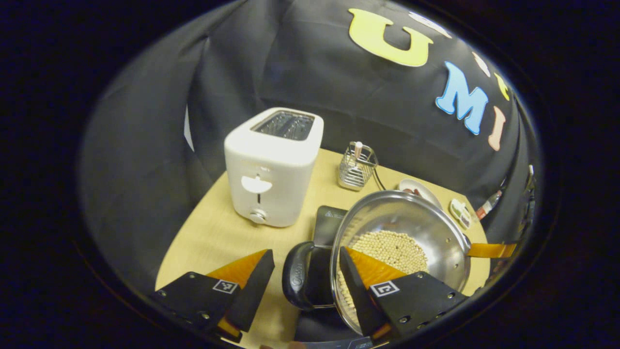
point <208, 104> depth (from camera) - 0.486 meters
point <401, 93> / point <208, 104> distance - 0.770 meters
nearer the camera, point <233, 182> or point <385, 264> - point <385, 264>
point <401, 93> distance from viewpoint - 0.411 meters
point <395, 146> z distance from camera - 0.560 meters
point <438, 182> distance to camera - 0.646 meters
distance from camera to point <270, 153> - 0.183 meters
